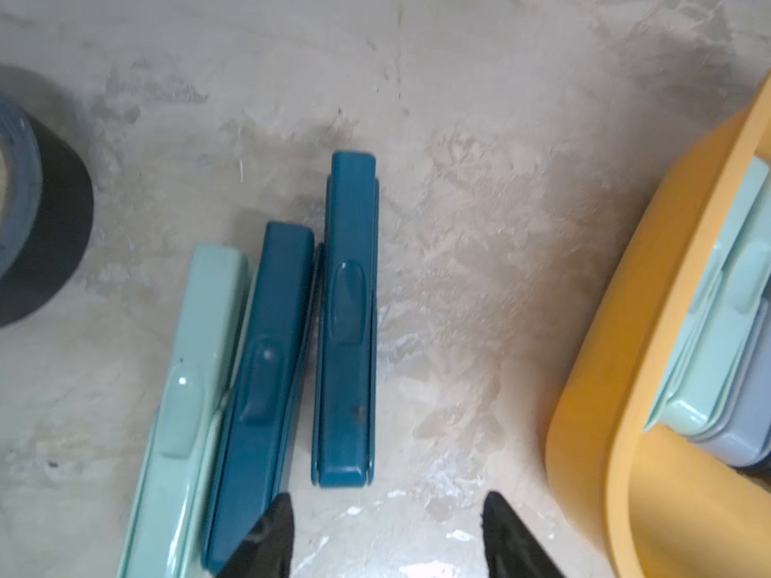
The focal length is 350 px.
### The black tape roll near x=37, y=229: does the gripper go up or down in its camera picture to point straight at it?
Per the wrist feed, pointing the jaws at the black tape roll near x=37, y=229 needs a move up.

### How should I move, left or right, to get my gripper in line with the black tape roll near x=37, y=229?
Measured against the claw, the black tape roll near x=37, y=229 lies left.

### Along the direction of approach, how far does the black tape roll near x=37, y=229 lie ahead of the tips? No need to be exact.
Moving straight along its axis, the tool tip reaches the level of the black tape roll near x=37, y=229 after 9 cm.

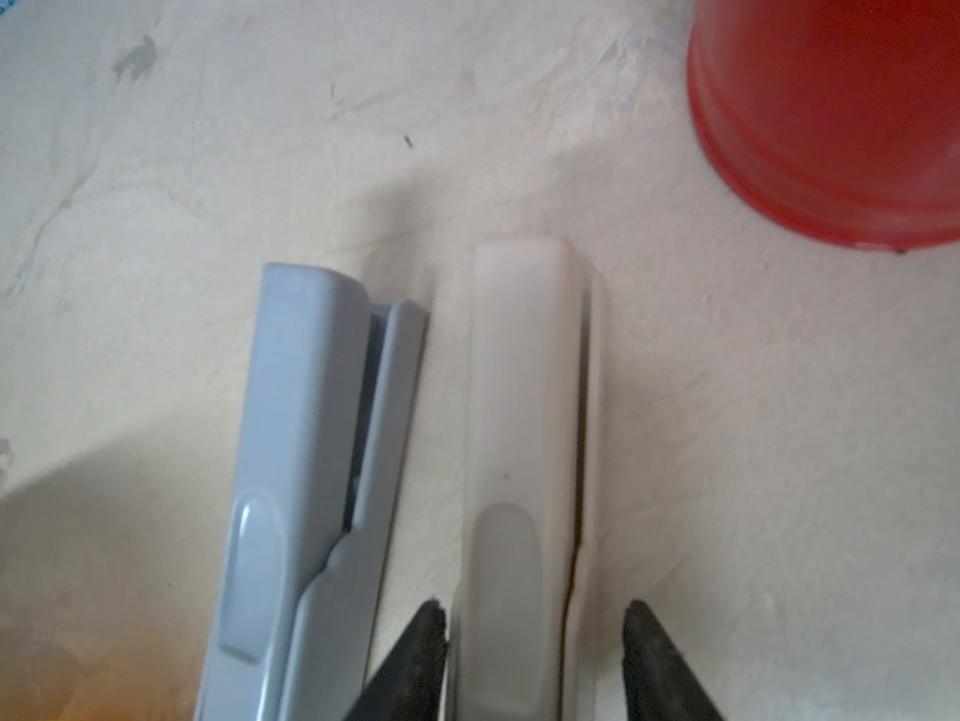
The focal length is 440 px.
### The grey pliers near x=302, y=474: does the gripper go up or down in its camera picture to point straight at it?
Per the wrist feed, pointing the jaws at the grey pliers needs a move up.

### How should I move, left or right, to get my gripper in line with the grey pliers?
Measured against the claw, the grey pliers lie left.

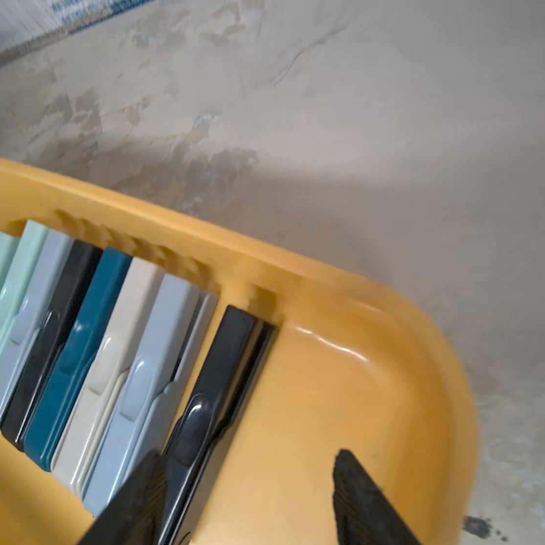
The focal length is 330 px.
### How should I move, left or right, to get my gripper in line with the black pliers near x=222, y=379?
Measured against the claw, the black pliers near x=222, y=379 lie left.

